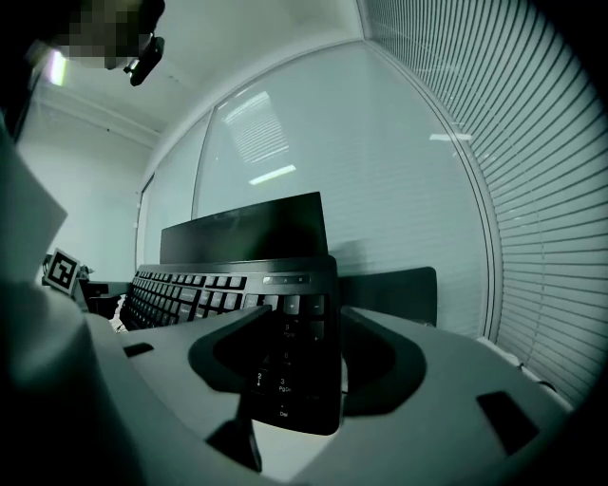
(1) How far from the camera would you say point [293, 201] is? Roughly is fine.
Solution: 34cm.
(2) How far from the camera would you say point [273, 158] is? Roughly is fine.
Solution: 54cm.
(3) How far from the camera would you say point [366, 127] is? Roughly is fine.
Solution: 42cm.
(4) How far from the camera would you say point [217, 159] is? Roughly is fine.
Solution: 70cm.
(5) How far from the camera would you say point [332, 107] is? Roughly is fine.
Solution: 47cm.
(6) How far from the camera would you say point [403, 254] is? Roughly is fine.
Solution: 36cm.
